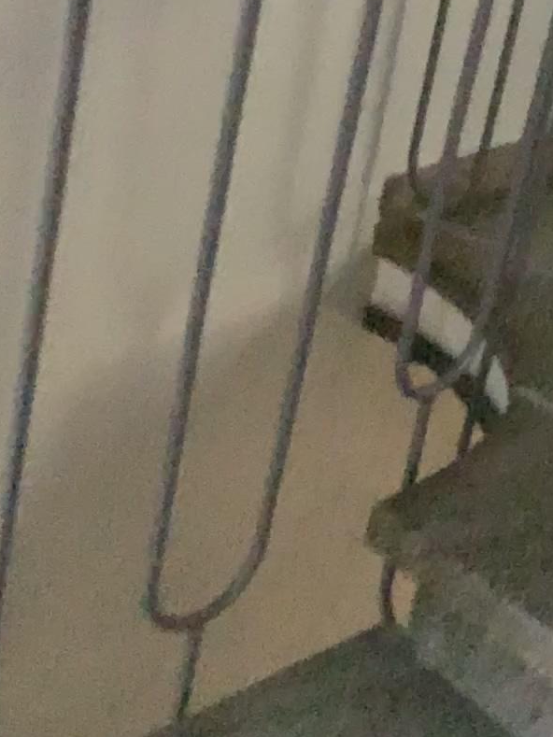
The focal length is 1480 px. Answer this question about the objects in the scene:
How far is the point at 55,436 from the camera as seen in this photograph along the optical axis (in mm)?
1903

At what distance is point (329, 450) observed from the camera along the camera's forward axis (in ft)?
8.10

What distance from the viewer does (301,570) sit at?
8.32ft

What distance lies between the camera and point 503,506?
62.5 inches

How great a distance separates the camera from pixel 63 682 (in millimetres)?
2125

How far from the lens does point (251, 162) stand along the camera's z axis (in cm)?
203

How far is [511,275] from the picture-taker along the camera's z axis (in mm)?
1775

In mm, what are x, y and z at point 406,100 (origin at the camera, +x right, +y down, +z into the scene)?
(187, -388, 2124)

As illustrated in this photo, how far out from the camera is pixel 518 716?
1.50 m

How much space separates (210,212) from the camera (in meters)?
1.28
